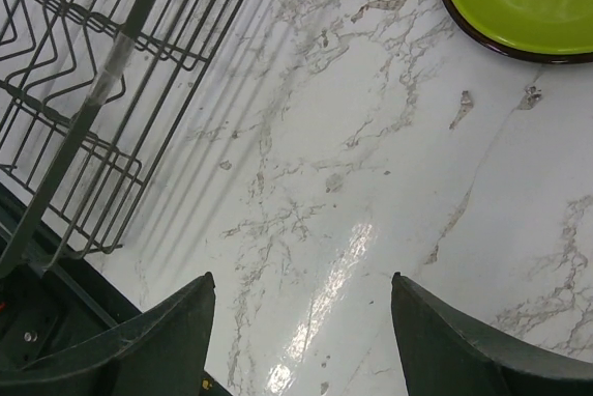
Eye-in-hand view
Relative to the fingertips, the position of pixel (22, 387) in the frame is lower.
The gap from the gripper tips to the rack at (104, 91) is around 17 cm.
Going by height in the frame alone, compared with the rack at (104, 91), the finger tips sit lower.
